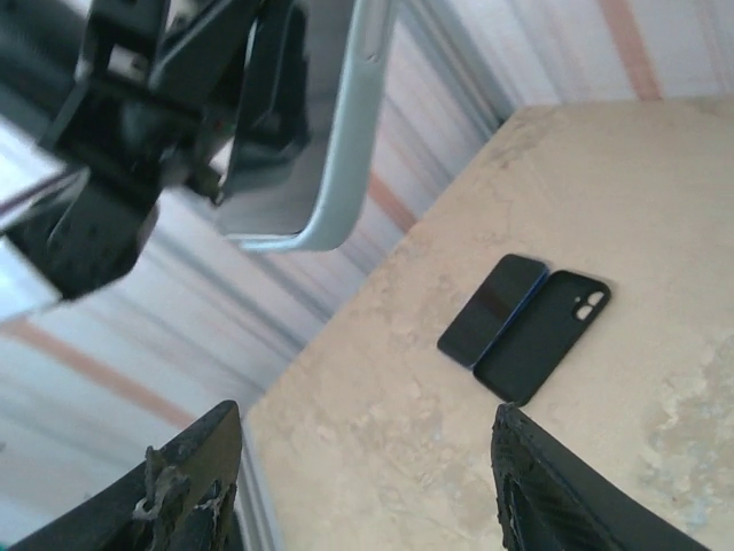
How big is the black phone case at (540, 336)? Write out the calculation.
Physical size ~ 15.0 cm
Edge pixels: (494, 392), (589, 278)
Size in pixels = sqrt((589 - 494)**2 + (392 - 278)**2) = 148 px
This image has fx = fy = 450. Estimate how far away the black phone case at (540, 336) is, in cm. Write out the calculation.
Distance from the camera = focal length * physical size / size in pixels = 450 * 15.0 / 148 = 45.6 cm
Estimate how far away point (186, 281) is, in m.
0.715
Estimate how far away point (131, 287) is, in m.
0.687
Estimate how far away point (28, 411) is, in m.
0.680
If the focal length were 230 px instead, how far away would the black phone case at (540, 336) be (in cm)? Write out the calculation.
Distance from the camera = focal length * physical size / size in pixels = 230 * 15.0 / 148 = 23.3 cm
